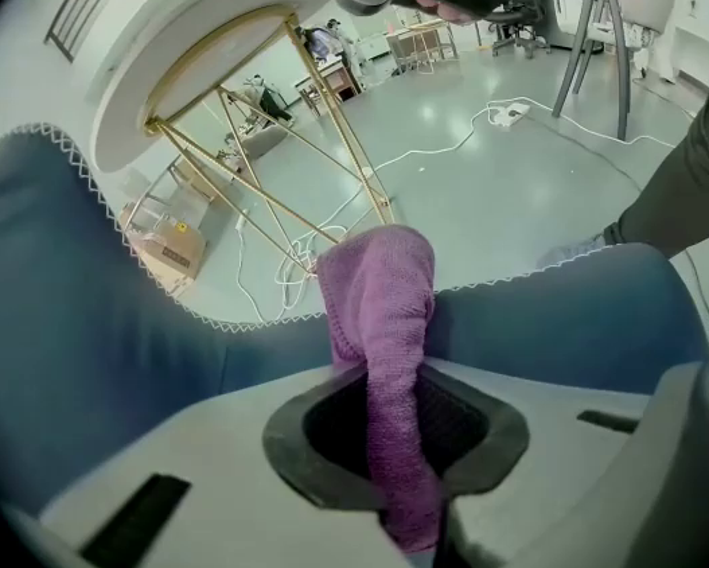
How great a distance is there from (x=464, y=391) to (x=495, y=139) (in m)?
1.009

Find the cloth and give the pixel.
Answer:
(382,307)

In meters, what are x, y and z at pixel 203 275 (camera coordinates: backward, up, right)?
(-1.444, 0.042, -1.170)

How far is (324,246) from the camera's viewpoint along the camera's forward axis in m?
0.832

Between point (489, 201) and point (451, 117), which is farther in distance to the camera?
point (451, 117)

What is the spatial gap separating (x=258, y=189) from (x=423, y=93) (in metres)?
1.586

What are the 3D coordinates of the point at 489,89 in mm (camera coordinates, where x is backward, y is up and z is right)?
(-756, 1212, 800)

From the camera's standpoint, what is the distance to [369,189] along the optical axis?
1.205 ft

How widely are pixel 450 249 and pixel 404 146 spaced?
672 mm

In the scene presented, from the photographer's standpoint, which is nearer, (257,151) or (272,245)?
(272,245)

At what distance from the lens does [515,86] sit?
65.7 centimetres

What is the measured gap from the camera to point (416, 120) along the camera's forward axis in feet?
3.034

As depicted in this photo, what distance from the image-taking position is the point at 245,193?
177.7 cm

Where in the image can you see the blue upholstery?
(62,321)

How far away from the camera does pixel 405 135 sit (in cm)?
90.2

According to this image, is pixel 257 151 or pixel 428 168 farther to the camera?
pixel 257 151

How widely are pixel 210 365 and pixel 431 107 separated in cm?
150.7

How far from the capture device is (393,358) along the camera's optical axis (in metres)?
0.079

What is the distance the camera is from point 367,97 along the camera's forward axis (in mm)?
1486
